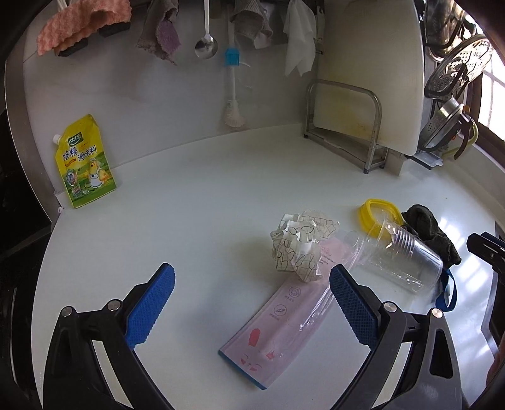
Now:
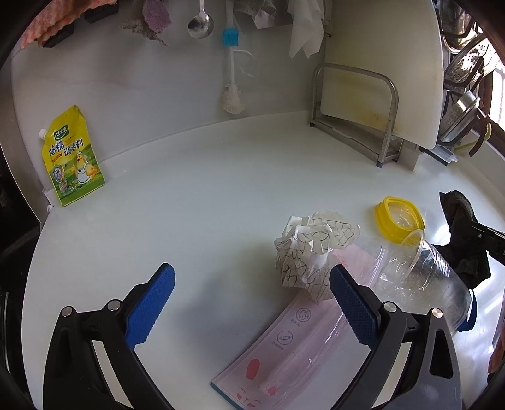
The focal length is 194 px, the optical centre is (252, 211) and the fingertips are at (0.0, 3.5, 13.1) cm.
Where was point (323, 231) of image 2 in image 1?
[309, 225]
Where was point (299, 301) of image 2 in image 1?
[290, 282]
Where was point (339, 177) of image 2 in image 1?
[327, 183]
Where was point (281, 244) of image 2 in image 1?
[276, 235]
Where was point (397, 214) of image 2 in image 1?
[378, 213]
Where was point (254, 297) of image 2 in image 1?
[253, 279]
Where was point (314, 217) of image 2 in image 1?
[303, 215]
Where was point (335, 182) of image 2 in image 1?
[324, 187]
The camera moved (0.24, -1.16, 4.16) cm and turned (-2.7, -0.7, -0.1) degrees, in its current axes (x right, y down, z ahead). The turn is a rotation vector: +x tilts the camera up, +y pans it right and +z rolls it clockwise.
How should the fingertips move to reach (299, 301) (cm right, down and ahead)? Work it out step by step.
In image 1: (290, 282)
Lens distortion: too large to triangulate
Depth ≈ 13.9 cm
Right of the camera ≈ 3.7 cm
Down from the camera ≈ 7.2 cm
From the fingertips = (right, down, depth) - fingertips = (3.7, 7.2, 13.9) - (0.0, 3.5, 13.1) = (3.7, 3.7, 0.8) cm
Between the fingers? no
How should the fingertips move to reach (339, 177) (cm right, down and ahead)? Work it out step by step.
In image 1: (327, 183)
Lens distortion: small
With the camera's turn undone = (327, 183) rotated by (2.7, 0.7, 0.1) degrees = (330, 174)
Shift in x = 330 - 339 = -9 px, too small to triangulate
Depth ≈ 27.4 cm
Right of the camera ≈ 13.3 cm
Down from the camera ≈ -5.2 cm
From the fingertips = (right, down, depth) - fingertips = (13.3, -5.2, 27.4) - (0.0, 3.5, 13.1) = (13.3, -8.7, 14.3) cm
Between the fingers? no
